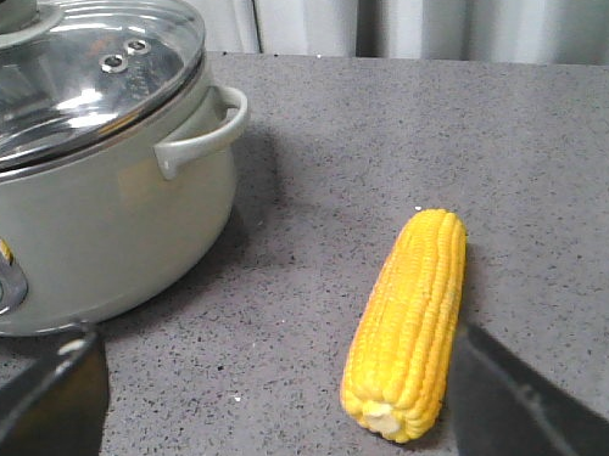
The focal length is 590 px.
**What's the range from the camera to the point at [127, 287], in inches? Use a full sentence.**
The camera is separated from the point at [127, 287] by 14.4 inches.

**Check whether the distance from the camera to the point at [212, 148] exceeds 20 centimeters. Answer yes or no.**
yes

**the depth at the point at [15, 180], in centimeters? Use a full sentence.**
From the lens, the point at [15, 180] is about 29.7 centimeters away.

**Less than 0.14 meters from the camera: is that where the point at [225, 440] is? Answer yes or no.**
no

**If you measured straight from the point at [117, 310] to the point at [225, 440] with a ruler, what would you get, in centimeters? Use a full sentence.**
The distance of the point at [117, 310] from the point at [225, 440] is about 10.9 centimeters.

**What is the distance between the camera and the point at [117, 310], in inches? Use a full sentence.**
Along the camera's viewing axis, the point at [117, 310] is 14.7 inches out.

